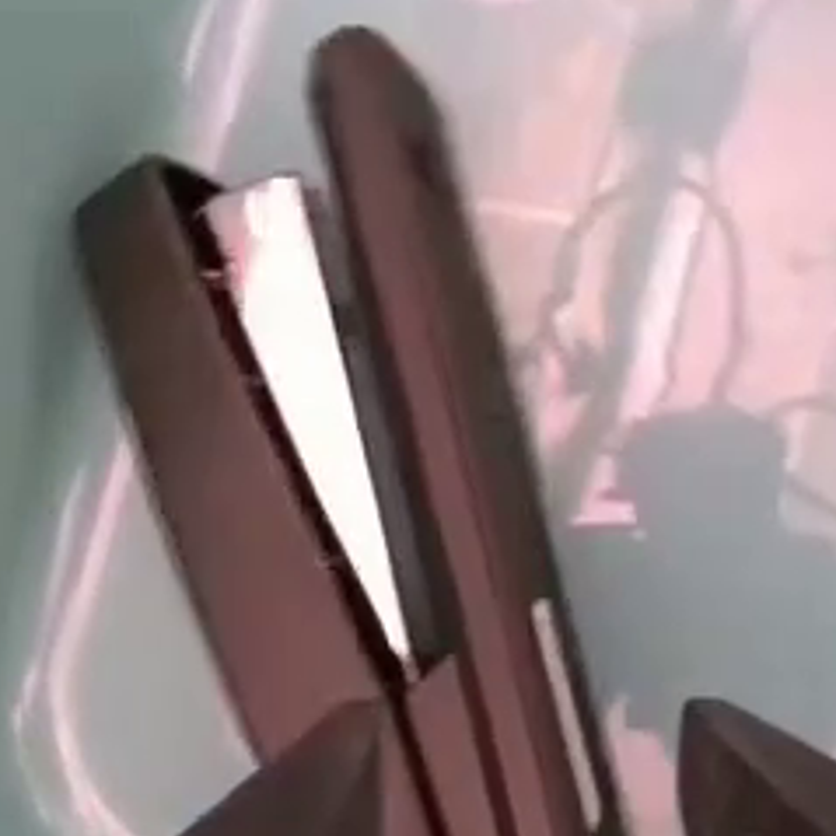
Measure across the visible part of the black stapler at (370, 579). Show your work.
Actual size ≈ 5.6 cm
Edge pixels: (204, 626), (545, 531)
Size in the image = √((545 - 204)² + (626 - 531)²) = 354 px
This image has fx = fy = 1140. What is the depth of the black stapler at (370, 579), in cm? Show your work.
Depth = focal length × actual size / size in the image = 1140 × 5.6 / 354 = 18.0 cm
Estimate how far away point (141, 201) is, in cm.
18.3
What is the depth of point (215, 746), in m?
0.21
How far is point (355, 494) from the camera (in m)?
0.18
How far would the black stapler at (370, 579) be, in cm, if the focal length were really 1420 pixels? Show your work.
Depth = focal length × actual size / size in the image = 1420 × 5.6 / 354 = 22.5 cm
